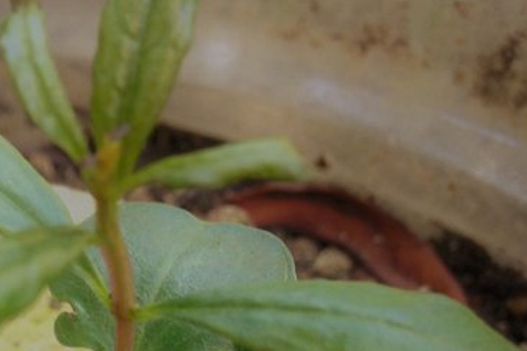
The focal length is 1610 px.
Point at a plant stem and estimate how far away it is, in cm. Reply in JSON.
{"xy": [116, 291], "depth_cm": 10.6}
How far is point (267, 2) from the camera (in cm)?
16.6
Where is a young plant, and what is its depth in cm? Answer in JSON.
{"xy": [115, 288], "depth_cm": 10.6}
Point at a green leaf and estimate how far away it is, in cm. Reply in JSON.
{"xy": [370, 337], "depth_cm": 10.0}
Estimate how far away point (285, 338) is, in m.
0.101
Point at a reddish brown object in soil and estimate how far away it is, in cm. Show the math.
Location: (353, 232)
Opposite edges: (244, 189), (464, 292)
Span in the image = √((464 − 244)² + (292 − 189)²) = 243 px
Real span ≈ 2.5 cm
Distance from the camera = focal length × real span / span in the image = 1610 × 2.5 / 243 = 16.6 cm
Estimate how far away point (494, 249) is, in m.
0.164
